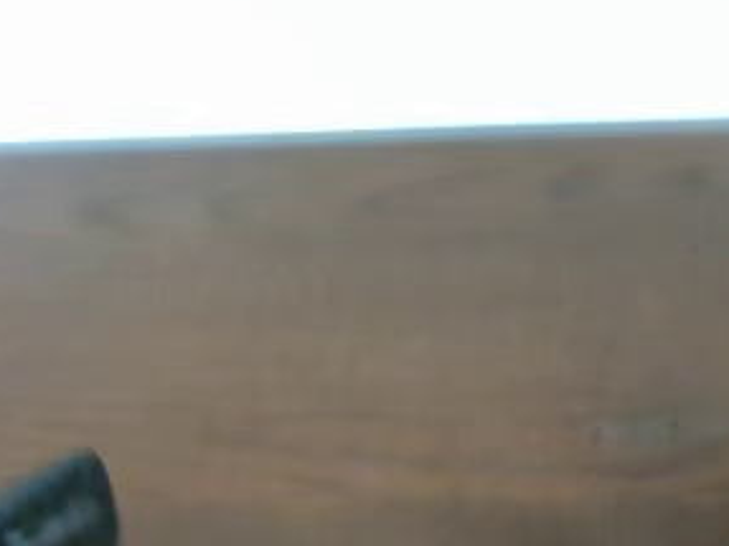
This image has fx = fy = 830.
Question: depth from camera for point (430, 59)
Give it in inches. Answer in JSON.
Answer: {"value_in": 24.0}

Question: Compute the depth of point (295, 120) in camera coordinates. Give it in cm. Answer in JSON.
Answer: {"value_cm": 66.2}

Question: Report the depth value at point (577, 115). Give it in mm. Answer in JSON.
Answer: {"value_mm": 613}

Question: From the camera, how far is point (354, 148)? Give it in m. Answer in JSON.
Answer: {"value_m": 0.642}

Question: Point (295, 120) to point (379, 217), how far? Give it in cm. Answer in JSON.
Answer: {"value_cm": 14.1}

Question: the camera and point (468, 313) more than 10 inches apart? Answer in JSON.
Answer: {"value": true}

